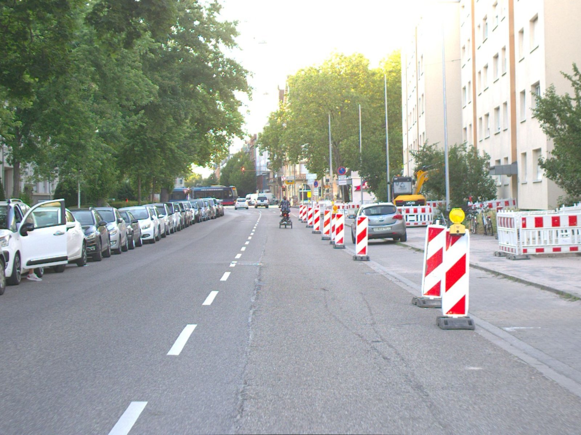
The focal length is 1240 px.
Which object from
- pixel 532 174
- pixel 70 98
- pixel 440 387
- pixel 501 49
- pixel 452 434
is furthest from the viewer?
pixel 501 49

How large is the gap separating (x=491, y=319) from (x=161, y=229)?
3231 cm

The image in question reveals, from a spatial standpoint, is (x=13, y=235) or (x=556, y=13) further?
(x=556, y=13)

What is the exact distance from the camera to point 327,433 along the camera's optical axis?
8322 mm

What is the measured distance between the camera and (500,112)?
69.0 meters

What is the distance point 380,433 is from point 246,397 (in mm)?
1879

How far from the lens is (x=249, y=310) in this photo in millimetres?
17602

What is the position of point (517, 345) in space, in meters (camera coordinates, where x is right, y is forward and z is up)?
(2.45, 13.45, -1.38)

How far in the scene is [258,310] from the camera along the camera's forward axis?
17.6 meters

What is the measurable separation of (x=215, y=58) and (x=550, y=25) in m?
28.1

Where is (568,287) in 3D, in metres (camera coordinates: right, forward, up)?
(4.56, 20.35, -1.14)

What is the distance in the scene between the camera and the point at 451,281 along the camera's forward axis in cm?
1825

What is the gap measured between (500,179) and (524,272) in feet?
129

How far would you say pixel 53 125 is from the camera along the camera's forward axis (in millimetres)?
47635

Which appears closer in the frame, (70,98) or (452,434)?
(452,434)

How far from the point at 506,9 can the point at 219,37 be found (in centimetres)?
1617

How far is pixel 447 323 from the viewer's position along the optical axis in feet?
50.4

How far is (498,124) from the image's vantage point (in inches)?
2827

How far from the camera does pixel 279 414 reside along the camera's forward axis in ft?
29.8

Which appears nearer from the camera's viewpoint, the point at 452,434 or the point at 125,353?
the point at 452,434

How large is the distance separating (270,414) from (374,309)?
29.8ft

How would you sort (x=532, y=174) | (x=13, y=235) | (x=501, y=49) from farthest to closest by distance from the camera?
(x=501, y=49) > (x=532, y=174) > (x=13, y=235)

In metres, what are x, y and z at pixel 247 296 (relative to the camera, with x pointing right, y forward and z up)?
(-0.71, 20.49, -1.30)
